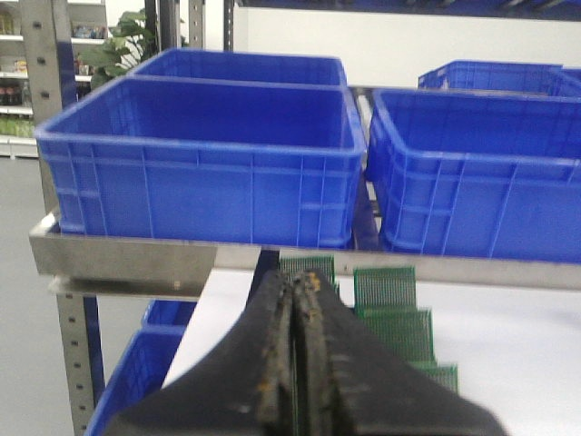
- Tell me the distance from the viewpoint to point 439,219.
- Approx. 597 millimeters
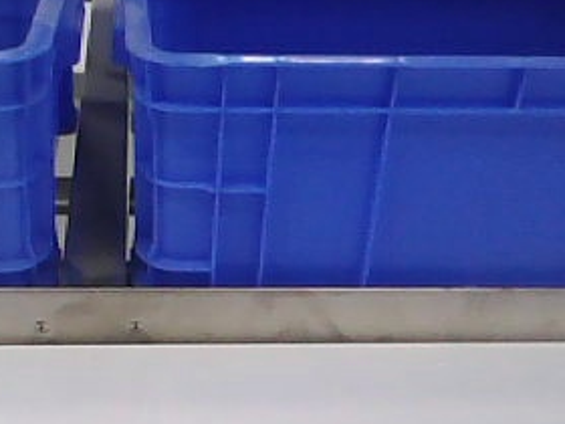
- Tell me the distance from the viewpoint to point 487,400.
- Approx. 559 millimeters
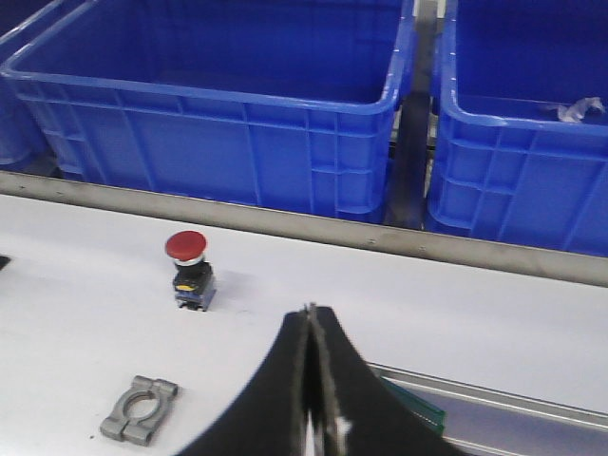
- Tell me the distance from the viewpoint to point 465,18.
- Approx. 650 millimeters
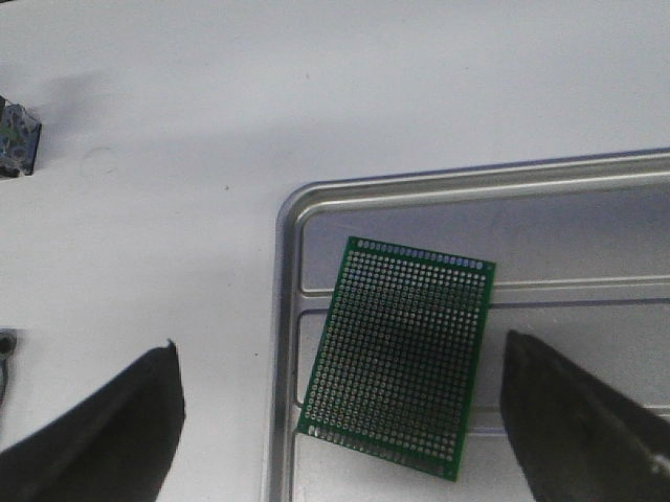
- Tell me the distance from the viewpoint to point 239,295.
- Approx. 227 millimeters
